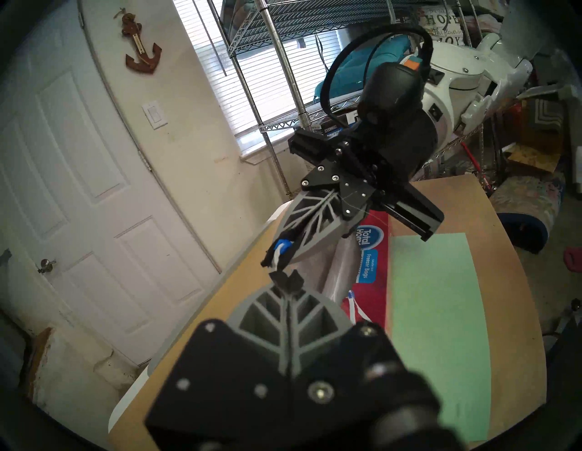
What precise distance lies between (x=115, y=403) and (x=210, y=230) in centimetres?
122.5

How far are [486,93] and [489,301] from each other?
9.43 inches

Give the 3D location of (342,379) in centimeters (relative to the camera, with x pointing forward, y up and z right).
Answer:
(5.3, -4.1, 1.4)

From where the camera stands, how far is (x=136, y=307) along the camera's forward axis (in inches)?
44.52

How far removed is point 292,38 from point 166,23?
1.977 ft

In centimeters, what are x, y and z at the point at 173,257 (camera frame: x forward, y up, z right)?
(114.3, -17.7, -62.5)

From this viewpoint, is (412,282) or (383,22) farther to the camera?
(383,22)

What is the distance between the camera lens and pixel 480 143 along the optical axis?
1224 millimetres

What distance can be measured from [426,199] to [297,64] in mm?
1319

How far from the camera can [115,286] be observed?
105.0 cm

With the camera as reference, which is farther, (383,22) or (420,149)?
(383,22)

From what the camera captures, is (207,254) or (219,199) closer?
(219,199)

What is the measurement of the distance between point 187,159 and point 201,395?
111.9 cm

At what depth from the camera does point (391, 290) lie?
10.83 inches

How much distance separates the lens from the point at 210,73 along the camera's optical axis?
0.978 metres

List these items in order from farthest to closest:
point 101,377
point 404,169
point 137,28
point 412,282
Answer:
point 101,377
point 137,28
point 412,282
point 404,169

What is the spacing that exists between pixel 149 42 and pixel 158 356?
1164 millimetres

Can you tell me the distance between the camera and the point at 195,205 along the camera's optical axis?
3.571 feet

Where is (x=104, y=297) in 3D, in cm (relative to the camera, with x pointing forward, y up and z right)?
(103.8, -39.5, -100.2)

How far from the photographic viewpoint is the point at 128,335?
1148mm

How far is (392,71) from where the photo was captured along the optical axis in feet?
0.410

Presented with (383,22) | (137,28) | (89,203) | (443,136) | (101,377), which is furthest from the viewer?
(383,22)

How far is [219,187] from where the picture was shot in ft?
3.641
